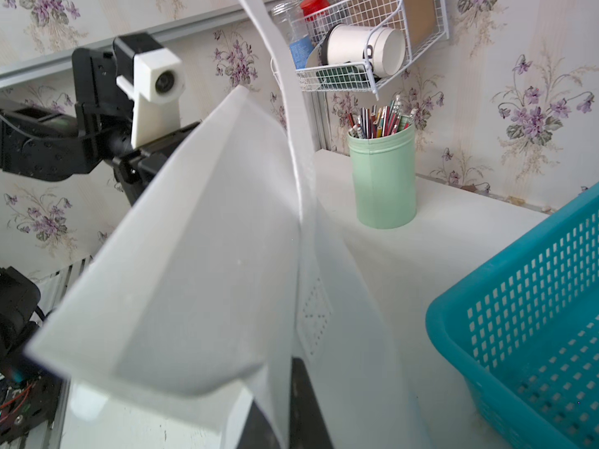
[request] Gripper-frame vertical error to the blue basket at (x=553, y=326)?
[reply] down 13.4 cm
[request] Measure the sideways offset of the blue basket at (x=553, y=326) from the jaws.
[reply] right 27.8 cm
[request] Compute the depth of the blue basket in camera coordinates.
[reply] approximately 28.3 cm
